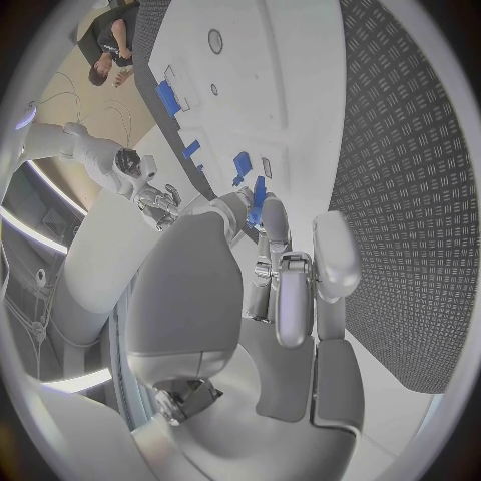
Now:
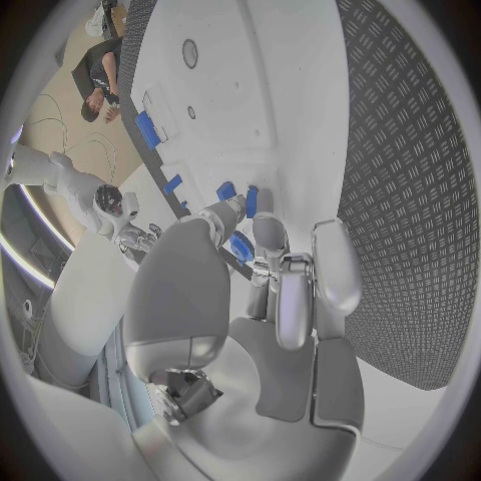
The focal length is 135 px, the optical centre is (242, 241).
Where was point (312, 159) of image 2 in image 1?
[314, 144]
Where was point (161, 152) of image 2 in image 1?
[180, 119]
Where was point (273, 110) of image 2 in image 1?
[284, 100]
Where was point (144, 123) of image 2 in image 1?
[165, 92]
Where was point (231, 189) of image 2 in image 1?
[247, 160]
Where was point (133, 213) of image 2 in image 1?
[151, 175]
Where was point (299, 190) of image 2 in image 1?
[303, 168]
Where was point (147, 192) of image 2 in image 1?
[161, 155]
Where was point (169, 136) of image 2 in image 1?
[191, 106]
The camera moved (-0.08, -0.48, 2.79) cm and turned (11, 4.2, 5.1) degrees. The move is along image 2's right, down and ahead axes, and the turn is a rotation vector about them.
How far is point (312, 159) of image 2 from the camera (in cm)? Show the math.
Same point in image 1: (314, 144)
Lens distortion: too large to triangulate
Depth ~ 8.0 cm
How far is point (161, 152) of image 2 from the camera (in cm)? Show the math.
Same point in image 1: (180, 119)
Lens distortion: too large to triangulate
Depth ~ 26.8 cm
